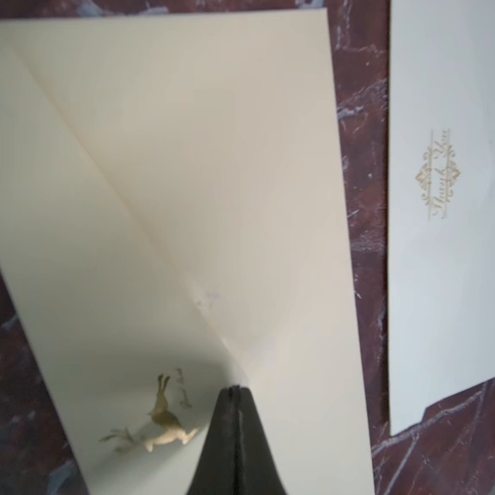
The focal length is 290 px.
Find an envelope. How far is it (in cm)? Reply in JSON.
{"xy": [144, 138], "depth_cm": 8.2}
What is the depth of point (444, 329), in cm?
14.3
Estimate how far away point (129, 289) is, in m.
0.086
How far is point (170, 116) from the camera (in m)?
0.084
